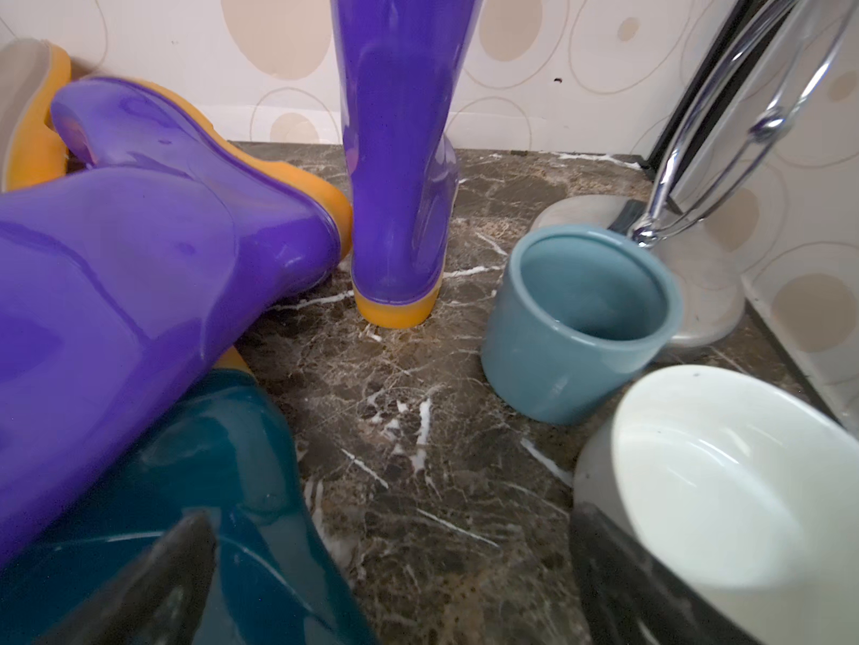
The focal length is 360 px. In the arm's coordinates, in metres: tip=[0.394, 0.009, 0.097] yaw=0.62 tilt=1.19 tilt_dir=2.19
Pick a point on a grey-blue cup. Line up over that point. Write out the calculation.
Grey-blue cup: pixel (587, 312)
Spot straight below the gripper: (388, 581)
Offset right in the picture ≈ 0.112 m
Offset up in the picture ≈ 0.115 m
Picture right, in the arm's axes = (cos(yaw), sin(yaw)) = (cos(0.62), sin(0.62)) = (0.814, 0.581)
Picture up, in the arm's axes = (-sin(yaw), cos(yaw)) = (-0.581, 0.814)
Move = offset right × picture right + offset up × picture up = 0.112 × (0.814, 0.581) + 0.115 × (-0.581, 0.814) = (0.024, 0.159) m
New position = tip + move = (0.394, 0.009) + (0.024, 0.159) = (0.418, 0.168) m
Length of the move = √(0.024² + 0.159²) = 0.161 m
Lined up before the move (within 0.02 m)? 0.161 ≥ 0.02, so no
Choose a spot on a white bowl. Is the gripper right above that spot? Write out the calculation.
White bowl: pixel (758, 500)
Spot straight below the gripper: (388, 581)
Offset right in the picture ≈ 0.172 m
Offset up in the picture ≈ 0.029 m
Picture right, in the arm's axes = (cos(yaw), sin(yaw)) = (cos(0.62), sin(0.62)) = (0.814, 0.581)
Picture up, in the arm's axes = (-sin(yaw), cos(yaw)) = (-0.581, 0.814)
Move = offset right × picture right + offset up × picture up = 0.172 × (0.814, 0.581) + 0.029 × (-0.581, 0.814) = (0.123, 0.124) m
New position = tip + move = (0.394, 0.009) + (0.123, 0.124) = (0.517, 0.133) m
Length of the move = √(0.123² + 0.124²) = 0.175 m
Lined up (within 0.02 m)? 0.175 ≥ 0.02, so no
